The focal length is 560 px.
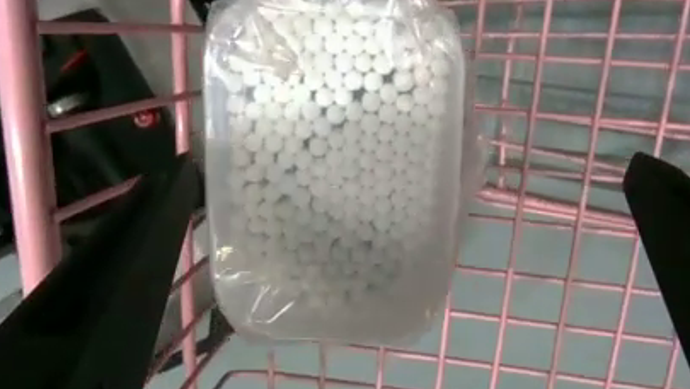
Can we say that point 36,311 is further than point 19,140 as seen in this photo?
No

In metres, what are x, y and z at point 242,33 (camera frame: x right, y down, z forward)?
(-0.027, -0.042, 0.149)

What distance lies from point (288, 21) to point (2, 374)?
0.346 feet

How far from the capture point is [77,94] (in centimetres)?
66.1

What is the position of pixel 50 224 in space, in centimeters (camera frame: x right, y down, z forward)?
(-7.8, 0.8, 15.0)

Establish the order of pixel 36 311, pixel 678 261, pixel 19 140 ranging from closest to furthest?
pixel 36 311 → pixel 678 261 → pixel 19 140

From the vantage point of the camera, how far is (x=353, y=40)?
14.4 centimetres

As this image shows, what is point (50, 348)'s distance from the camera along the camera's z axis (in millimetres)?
76

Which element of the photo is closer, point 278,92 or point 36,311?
point 36,311

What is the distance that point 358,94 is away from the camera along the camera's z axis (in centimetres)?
14.6

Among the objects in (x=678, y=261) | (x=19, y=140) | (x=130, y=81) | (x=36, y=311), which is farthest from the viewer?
(x=130, y=81)

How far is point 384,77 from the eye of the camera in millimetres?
144

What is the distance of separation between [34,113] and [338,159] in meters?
0.076

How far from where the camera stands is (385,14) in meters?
0.142

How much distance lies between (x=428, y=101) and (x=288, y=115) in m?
0.037

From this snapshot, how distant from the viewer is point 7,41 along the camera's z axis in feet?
0.436

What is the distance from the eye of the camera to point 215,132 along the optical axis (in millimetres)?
152

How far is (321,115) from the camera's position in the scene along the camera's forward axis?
0.488 feet

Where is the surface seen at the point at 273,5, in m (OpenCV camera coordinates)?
(-0.019, -0.049, 0.147)

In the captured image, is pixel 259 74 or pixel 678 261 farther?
pixel 259 74

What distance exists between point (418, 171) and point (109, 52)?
594 millimetres

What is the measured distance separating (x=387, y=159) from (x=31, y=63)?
9.1cm

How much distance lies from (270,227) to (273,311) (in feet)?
0.077
